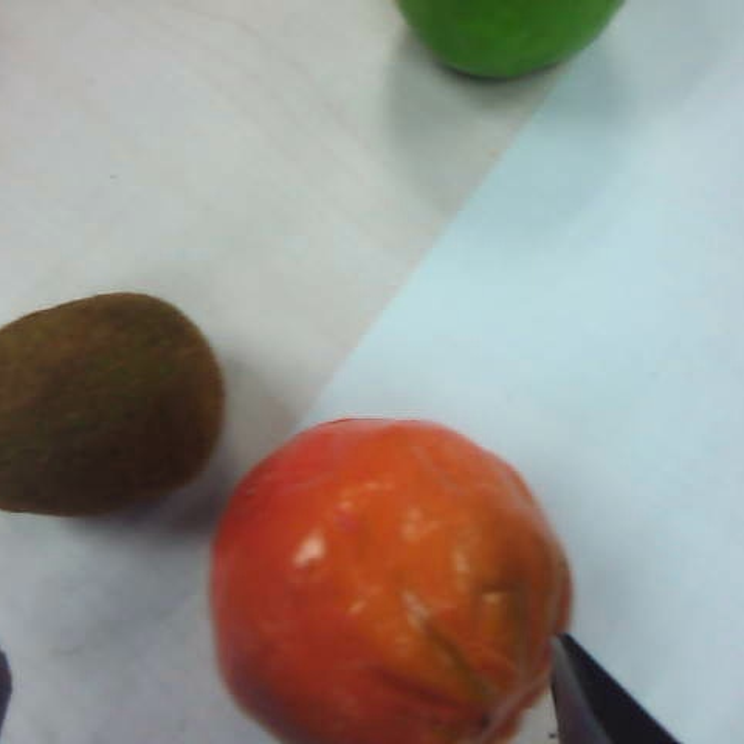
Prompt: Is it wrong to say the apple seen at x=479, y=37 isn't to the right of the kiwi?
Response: Yes

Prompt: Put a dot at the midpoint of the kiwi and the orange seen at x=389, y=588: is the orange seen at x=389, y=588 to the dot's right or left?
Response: Right

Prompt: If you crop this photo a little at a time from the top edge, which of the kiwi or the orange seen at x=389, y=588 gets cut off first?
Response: The kiwi

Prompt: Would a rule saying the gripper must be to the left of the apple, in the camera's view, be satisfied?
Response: Yes

